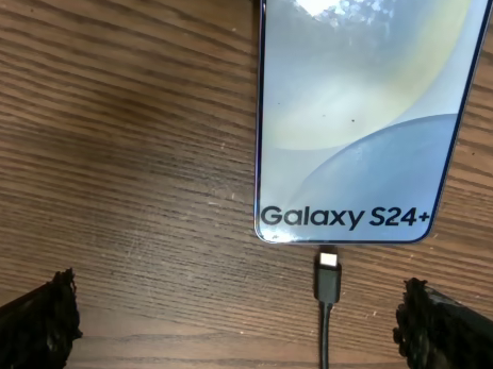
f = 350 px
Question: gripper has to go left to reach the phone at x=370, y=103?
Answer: no

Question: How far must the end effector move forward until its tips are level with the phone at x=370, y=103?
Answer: 0.05 m

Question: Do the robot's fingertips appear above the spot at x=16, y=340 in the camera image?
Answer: yes

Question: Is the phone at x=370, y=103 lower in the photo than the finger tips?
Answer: no

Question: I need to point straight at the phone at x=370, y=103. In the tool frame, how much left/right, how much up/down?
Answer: right 0.05 m / up 0.04 m

